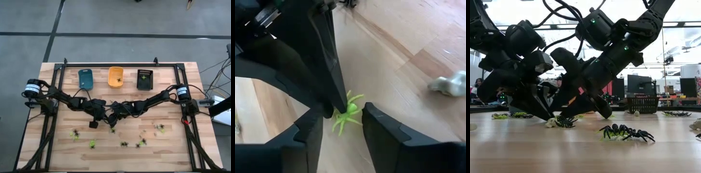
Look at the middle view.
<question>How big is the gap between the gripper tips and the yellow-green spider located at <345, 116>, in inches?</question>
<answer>0.4</answer>
